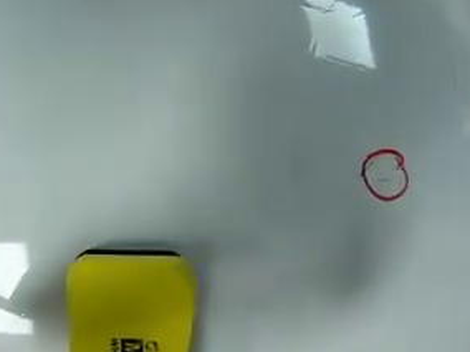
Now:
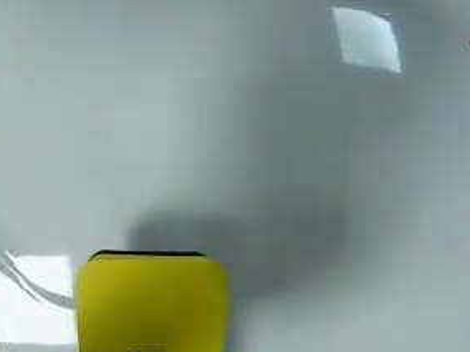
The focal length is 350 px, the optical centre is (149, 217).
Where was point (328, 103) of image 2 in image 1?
[93, 1]
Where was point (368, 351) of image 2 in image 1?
hidden
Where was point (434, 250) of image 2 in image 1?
[261, 165]
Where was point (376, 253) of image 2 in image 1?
[150, 159]
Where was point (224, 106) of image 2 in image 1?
out of view
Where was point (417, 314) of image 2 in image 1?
[239, 252]
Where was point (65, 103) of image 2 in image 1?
out of view
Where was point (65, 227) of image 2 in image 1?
out of view
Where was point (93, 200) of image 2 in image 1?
out of view
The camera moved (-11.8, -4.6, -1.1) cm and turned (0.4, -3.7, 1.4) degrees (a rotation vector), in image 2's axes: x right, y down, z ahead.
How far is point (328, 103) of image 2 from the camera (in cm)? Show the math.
Match in image 1: (93, 1)
Lens distortion: too large to triangulate
Depth by eye ~ 16.4 cm
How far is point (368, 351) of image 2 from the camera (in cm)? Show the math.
Match in image 1: hidden, so can't triangulate
Depth by eye ~ 16.7 cm
